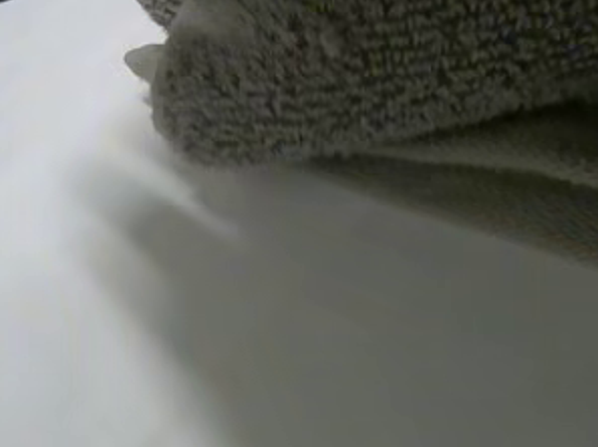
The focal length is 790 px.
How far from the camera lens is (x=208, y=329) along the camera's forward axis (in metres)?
0.17

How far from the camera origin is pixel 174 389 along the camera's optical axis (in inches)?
6.54

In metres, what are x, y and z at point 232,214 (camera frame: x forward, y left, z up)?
(0.198, 0.017, 0.002)

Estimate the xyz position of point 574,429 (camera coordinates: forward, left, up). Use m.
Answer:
(0.127, -0.044, -0.033)

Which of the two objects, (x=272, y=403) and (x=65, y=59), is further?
(x=65, y=59)

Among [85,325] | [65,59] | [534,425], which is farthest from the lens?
[65,59]

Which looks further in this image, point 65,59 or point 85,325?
point 65,59

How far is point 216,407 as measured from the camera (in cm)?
15.8

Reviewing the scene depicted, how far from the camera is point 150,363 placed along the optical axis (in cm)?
17.4

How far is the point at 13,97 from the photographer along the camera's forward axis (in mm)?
322

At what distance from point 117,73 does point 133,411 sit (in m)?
0.15

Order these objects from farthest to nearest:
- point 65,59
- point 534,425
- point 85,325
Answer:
point 65,59 > point 85,325 > point 534,425

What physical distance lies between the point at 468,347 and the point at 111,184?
128 millimetres

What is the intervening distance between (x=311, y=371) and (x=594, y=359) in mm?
52

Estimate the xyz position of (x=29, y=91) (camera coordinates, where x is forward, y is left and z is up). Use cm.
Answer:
(31.8, 10.9, 5.4)

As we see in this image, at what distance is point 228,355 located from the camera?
0.546ft

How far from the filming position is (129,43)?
0.30m

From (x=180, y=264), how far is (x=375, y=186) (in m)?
0.05

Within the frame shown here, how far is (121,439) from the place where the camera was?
0.16m

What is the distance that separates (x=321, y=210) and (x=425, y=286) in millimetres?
37

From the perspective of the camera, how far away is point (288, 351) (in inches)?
6.31

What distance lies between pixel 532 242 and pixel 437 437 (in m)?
0.04
